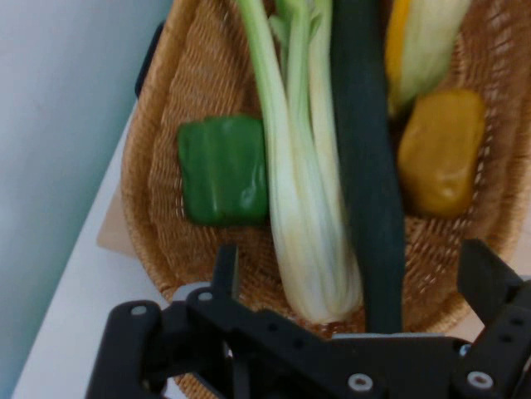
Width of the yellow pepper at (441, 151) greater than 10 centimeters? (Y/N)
N.
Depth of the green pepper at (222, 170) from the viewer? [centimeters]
34.6 centimeters.
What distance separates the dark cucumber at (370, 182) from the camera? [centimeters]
32.8 centimeters.
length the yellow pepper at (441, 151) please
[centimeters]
8.8 centimeters.
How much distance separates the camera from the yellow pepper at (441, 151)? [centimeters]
33.0 centimeters.
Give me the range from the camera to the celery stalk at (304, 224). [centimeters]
33.7 centimeters.
